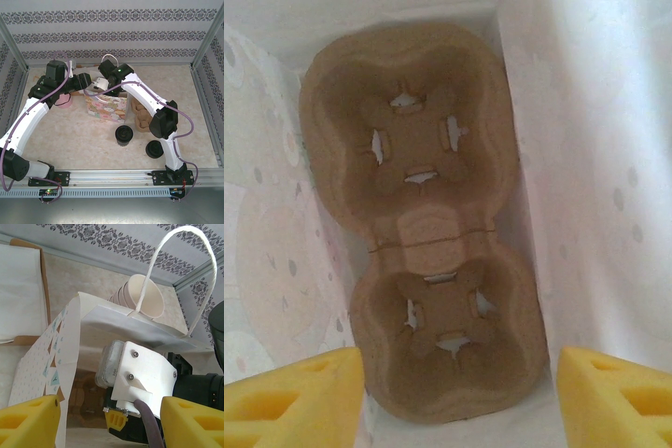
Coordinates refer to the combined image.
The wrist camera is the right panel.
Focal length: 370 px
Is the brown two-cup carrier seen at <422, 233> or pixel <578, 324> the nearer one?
pixel <578, 324>
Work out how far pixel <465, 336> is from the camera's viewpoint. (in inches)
9.9 inches
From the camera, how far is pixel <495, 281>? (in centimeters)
22.3 centimeters
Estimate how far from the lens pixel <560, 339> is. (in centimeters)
19.2 centimeters
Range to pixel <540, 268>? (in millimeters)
195 millimeters
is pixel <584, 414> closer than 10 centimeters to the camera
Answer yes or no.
yes
